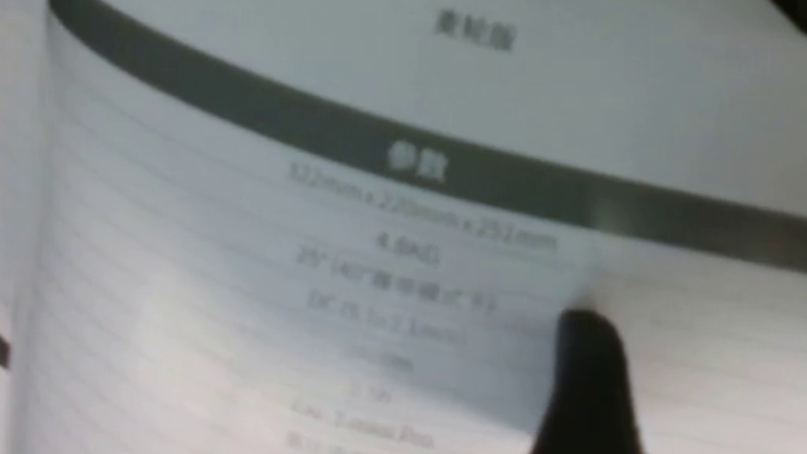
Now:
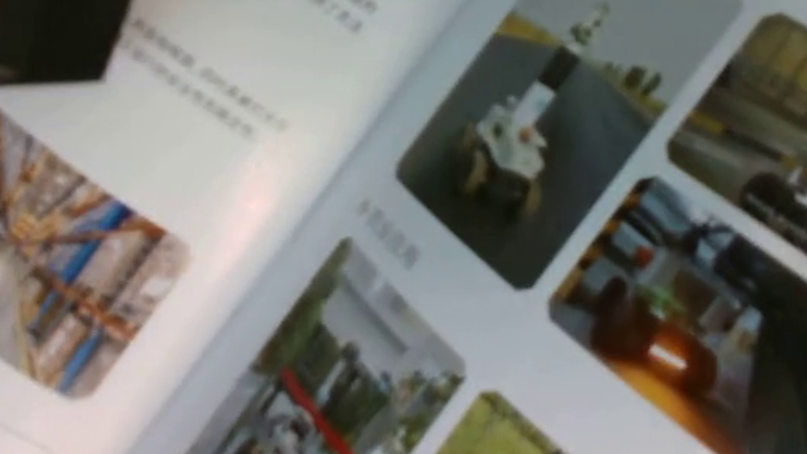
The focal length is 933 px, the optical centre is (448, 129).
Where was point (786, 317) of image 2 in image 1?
on the gripper
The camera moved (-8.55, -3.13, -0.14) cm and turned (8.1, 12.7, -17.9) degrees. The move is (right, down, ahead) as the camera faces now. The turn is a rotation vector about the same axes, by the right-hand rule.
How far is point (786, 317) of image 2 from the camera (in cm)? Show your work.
Match in image 1: it moves with the camera, so can't triangulate
Depth by eye ≈ 11.2 cm
